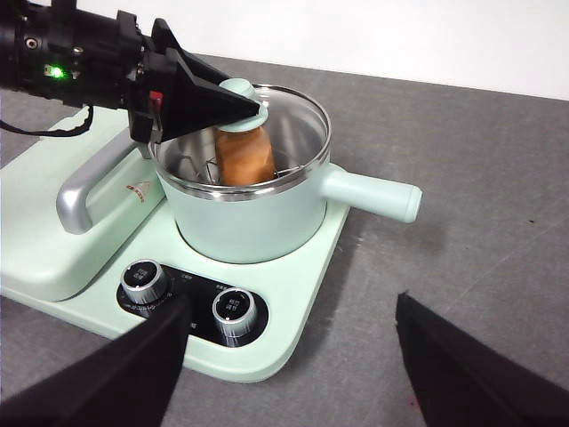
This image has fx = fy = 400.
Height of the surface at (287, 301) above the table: 5 centimeters
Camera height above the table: 35 centimeters
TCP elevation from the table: 24 centimeters
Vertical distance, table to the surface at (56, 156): 9 centimeters
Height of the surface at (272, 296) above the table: 5 centimeters
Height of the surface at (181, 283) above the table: 6 centimeters
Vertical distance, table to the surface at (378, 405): 0 centimeters
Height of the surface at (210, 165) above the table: 9 centimeters
